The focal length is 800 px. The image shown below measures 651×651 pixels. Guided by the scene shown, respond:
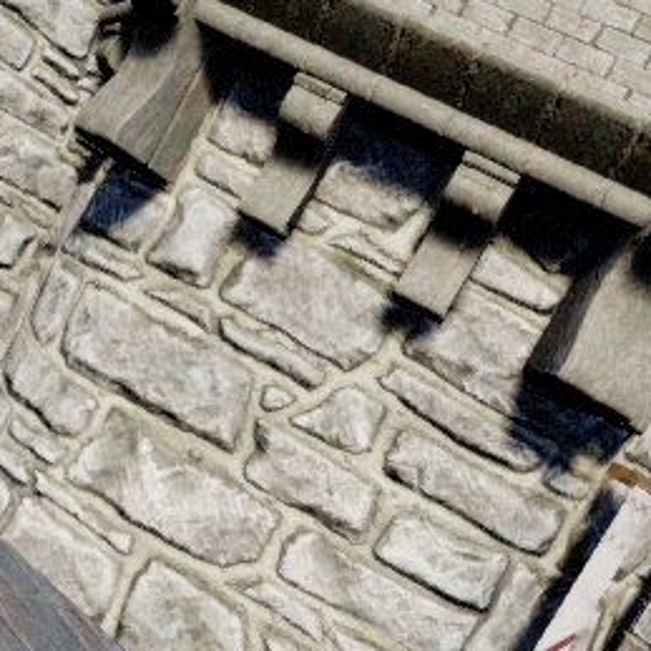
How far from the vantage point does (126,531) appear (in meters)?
4.87

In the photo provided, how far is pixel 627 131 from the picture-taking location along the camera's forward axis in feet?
14.1

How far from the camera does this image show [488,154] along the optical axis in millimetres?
4480

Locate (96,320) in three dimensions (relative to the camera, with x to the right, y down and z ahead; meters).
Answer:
(-1.50, -0.02, 5.13)

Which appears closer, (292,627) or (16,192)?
(292,627)

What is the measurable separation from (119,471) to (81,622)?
10.5ft

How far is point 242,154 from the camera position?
5.09 m

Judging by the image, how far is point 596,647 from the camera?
18.1 feet

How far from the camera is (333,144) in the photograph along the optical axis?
15.9ft

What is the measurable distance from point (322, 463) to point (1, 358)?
8.87 feet

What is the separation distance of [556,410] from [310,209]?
187 cm

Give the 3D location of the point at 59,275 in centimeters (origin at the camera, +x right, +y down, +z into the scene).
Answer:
(-191, -34, 560)

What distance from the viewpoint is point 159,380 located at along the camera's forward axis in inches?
196

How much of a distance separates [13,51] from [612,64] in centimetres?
410

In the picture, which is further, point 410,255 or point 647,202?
point 410,255

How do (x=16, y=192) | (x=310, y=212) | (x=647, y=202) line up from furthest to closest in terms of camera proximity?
(x=16, y=192) > (x=310, y=212) > (x=647, y=202)

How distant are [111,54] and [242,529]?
3.43 m

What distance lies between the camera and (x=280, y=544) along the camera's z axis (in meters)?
4.72

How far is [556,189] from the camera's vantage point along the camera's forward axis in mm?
4414

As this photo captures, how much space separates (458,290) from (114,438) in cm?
229

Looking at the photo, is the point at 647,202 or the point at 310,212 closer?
the point at 647,202

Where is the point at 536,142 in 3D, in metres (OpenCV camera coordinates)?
(1.10, -0.95, 4.51)

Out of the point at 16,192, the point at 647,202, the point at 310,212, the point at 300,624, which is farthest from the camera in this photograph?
the point at 16,192
